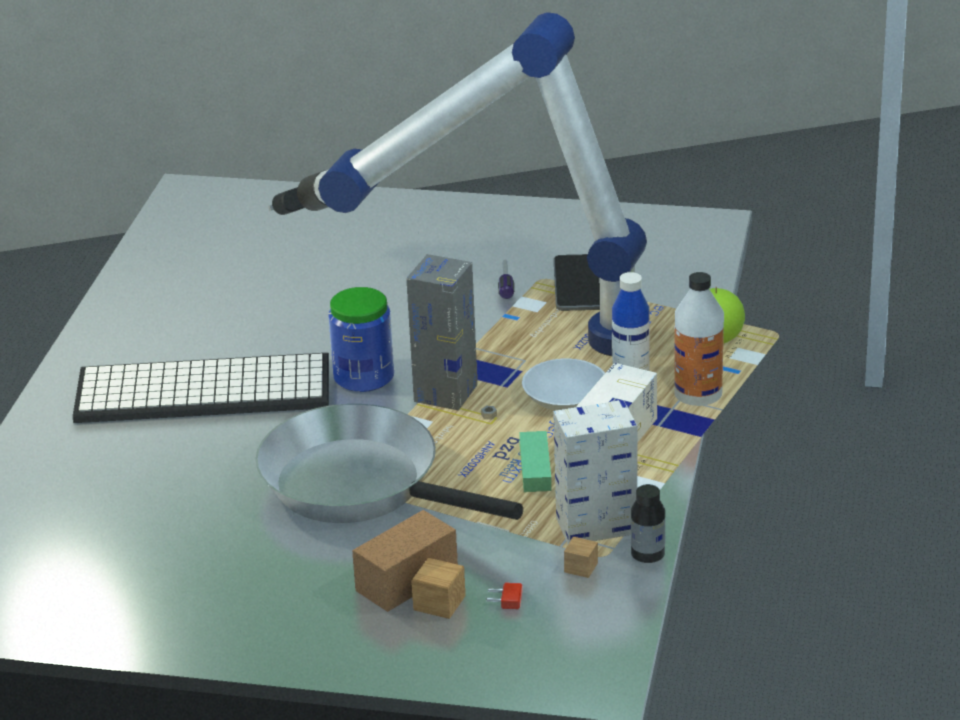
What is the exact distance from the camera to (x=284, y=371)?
343.2 centimetres

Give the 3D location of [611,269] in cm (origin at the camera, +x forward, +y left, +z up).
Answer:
(339.2, -18.5, 12.8)

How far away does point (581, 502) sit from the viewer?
3054mm

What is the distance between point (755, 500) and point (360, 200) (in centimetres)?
154.3

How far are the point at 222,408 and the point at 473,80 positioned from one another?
1.888 feet

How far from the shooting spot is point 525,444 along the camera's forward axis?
3.24 metres

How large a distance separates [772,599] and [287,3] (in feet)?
6.22

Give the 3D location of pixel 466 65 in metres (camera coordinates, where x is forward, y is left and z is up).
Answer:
(5.627, 0.032, 0.688)

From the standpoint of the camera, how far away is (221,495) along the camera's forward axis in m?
3.21

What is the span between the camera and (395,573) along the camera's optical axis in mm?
2965

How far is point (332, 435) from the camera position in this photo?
129.92 inches

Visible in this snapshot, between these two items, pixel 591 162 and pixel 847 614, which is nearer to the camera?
pixel 591 162

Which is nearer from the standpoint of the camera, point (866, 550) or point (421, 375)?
point (421, 375)

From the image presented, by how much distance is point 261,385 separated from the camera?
11.175 ft

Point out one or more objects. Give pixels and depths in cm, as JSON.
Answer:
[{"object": "bottle", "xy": [648, 525], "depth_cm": 301.8}, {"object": "block", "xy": [535, 461], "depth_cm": 320.8}]

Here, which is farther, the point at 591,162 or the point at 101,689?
the point at 591,162

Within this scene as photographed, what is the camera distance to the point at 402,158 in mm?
3343

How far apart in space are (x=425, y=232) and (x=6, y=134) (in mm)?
1929
